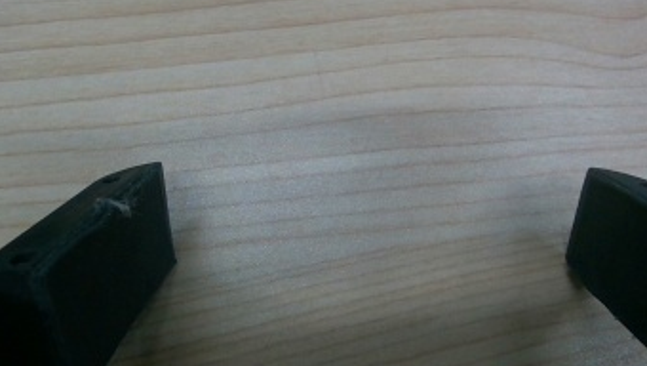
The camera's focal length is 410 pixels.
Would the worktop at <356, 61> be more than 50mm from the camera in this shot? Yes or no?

Yes

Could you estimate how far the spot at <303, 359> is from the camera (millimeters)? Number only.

89

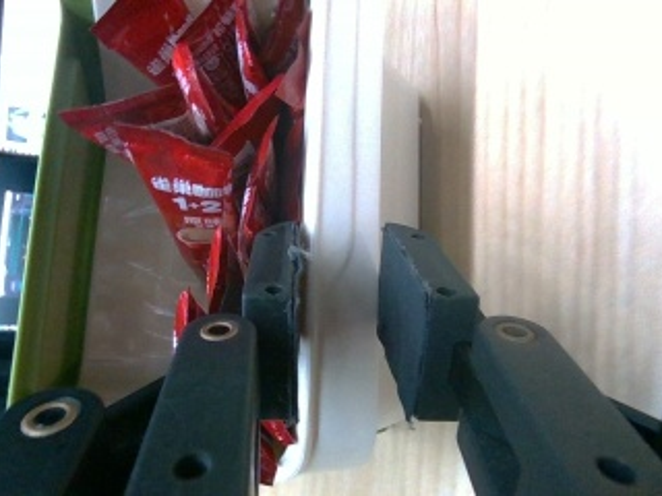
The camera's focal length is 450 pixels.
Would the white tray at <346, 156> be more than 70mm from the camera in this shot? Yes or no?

Yes

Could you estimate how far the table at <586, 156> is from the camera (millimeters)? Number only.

114

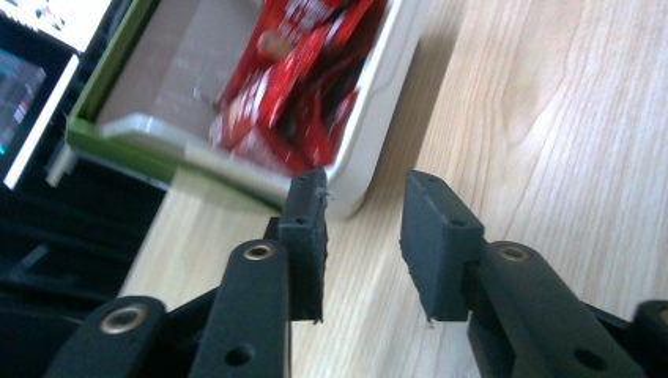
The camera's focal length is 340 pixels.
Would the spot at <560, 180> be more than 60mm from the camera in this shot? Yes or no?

Yes

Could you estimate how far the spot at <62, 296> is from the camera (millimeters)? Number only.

1269

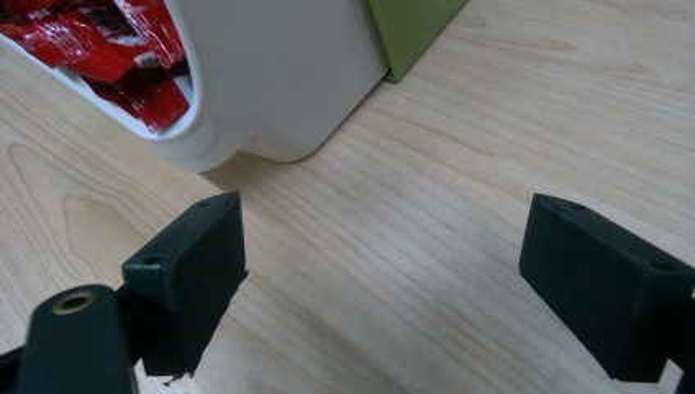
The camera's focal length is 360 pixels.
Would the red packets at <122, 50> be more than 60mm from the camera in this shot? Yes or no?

Yes

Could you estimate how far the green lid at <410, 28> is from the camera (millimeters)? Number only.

171

